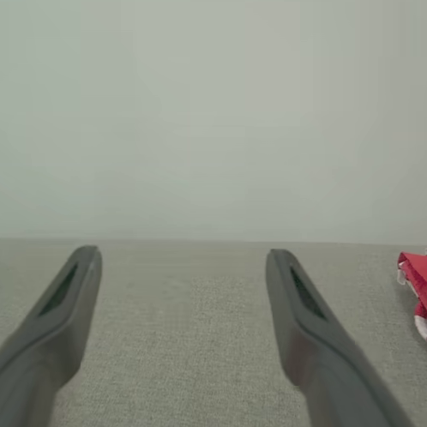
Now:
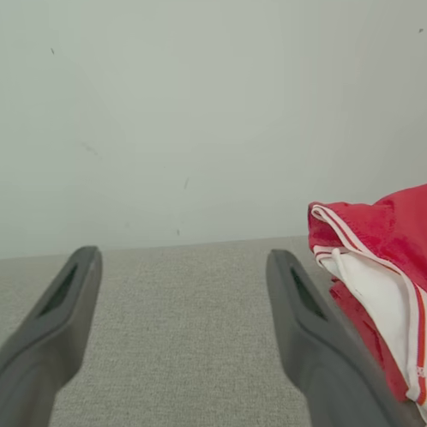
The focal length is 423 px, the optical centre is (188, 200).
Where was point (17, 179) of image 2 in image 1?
[54, 158]
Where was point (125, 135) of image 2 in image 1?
[165, 123]
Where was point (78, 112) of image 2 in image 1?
[119, 96]
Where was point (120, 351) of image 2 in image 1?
[147, 350]
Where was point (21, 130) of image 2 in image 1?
[62, 110]
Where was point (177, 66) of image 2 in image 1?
[223, 55]
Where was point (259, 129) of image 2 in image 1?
[303, 127]
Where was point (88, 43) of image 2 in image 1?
[135, 26]
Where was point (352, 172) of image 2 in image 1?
[398, 179]
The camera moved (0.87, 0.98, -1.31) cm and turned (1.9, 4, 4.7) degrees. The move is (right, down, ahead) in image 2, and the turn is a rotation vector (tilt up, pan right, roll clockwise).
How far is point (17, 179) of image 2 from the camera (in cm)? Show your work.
Match in image 1: (54, 158)
Lens distortion: small
Without the rotation = (54, 158) rotated by (-1.9, -4, -4.7) degrees = (19, 184)
Parallax in y = 184 - 179 = 5 px, too small to triangulate
Depth by eye ≈ 77.6 cm
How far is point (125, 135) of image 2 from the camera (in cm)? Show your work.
Match in image 1: (165, 123)
Lens distortion: small
Without the rotation = (165, 123) rotated by (-1.9, -4, -4.7) degrees = (130, 140)
Parallax in x = 130 - 125 = 5 px, too small to triangulate
Depth by eye ≈ 71.9 cm
